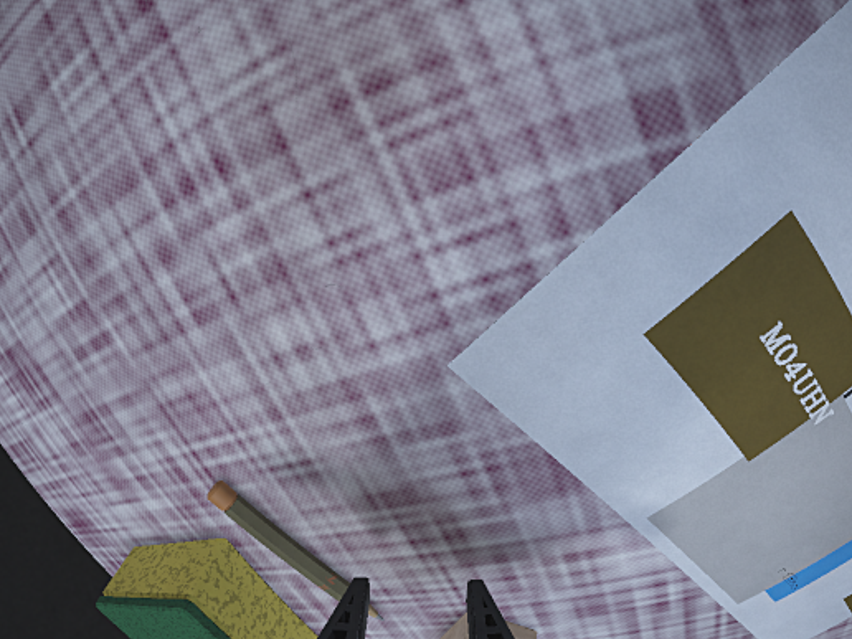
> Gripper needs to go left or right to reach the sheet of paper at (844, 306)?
right
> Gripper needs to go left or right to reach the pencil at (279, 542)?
left
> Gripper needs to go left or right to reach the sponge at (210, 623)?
left
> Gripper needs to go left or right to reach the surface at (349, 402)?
left
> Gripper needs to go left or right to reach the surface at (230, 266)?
left
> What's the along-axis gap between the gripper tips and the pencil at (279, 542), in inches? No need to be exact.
1 inch
